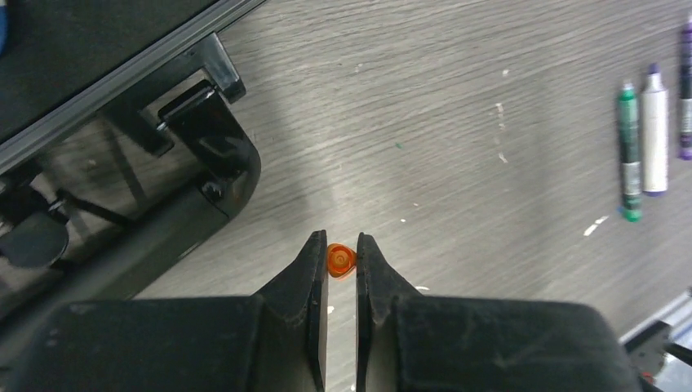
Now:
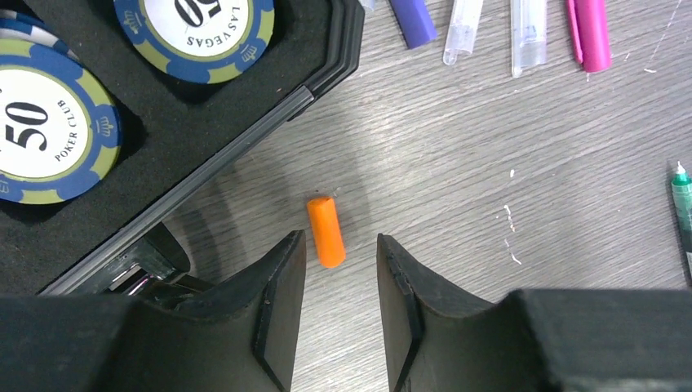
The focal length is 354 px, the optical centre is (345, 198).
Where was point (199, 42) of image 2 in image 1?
out of view
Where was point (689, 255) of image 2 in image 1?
[625, 165]
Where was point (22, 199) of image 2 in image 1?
out of view
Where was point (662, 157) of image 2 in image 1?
[615, 75]
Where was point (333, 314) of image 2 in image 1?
[346, 199]
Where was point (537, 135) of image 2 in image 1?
[527, 39]
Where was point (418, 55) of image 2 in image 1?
out of view
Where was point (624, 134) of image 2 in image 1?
[591, 49]
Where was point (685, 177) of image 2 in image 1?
[630, 93]
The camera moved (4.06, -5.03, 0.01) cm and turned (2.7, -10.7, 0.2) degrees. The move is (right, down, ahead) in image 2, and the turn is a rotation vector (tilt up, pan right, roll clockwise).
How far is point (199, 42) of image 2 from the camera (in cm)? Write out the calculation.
Match in image 1: out of view, so can't triangulate
Estimated depth ≈ 9.4 cm
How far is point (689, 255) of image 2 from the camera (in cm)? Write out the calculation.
Match in image 1: (625, 165)
Lens distortion: small
Without the rotation = (625, 165) rotated by (-2.7, 10.7, -0.2) degrees = (751, 176)
Parallax in y = 176 − 255 = -79 px
Pixels from centre = 176 − 198 = -22 px
Depth = (focal length × move down − pixels from centre × move ahead) / parallax = (354 × (-5.03) − (-22) × 0.01) / (-79) = (-1780.62 − (-0.22)) / (-79) = -1780.4 / (-79) = 22.5 cm
